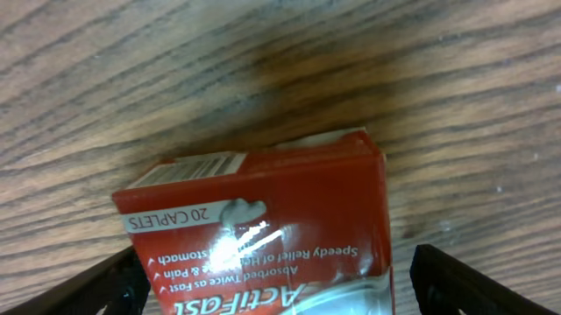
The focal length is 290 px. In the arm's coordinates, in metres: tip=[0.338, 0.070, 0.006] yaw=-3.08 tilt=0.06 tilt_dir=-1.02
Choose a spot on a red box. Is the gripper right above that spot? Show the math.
Red box: at (258, 226)
Going straight down, the gripper lands at: (277, 260)
Gap right in the image ≈ -0.005 m
Gap up in the image ≈ 0.023 m
Image right, in the arm's axes = (cos(yaw), sin(yaw)) = (cos(-3.08), sin(-3.08)) = (-0.998, -0.062)
Image up, in the arm's axes = (-sin(yaw), cos(yaw)) = (0.062, -0.998)
Move = gap right × image right + gap up × image up = -0.005 × (-0.998, -0.062) + 0.023 × (0.062, -0.998) = (0.006, -0.023) m
New position = tip + move = (0.338, 0.070) + (0.006, -0.023) = (0.344, 0.047) m
Length of the move = √(0.006² + (-0.023)²) = 0.024 m
Lined up (within 0.02 m)? 0.024 ≥ 0.02, so no
